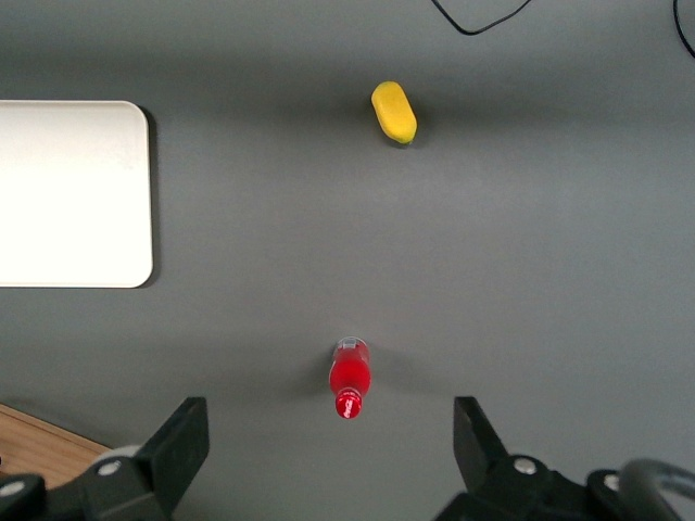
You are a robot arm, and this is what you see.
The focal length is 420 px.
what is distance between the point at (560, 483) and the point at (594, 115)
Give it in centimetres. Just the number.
63.8
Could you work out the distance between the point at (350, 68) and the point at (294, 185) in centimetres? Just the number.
18.2
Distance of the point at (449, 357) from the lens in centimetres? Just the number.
62.8
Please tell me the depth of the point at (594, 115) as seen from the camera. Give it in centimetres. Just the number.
59.6
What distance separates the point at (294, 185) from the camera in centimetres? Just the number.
60.5
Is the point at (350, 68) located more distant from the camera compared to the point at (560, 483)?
yes
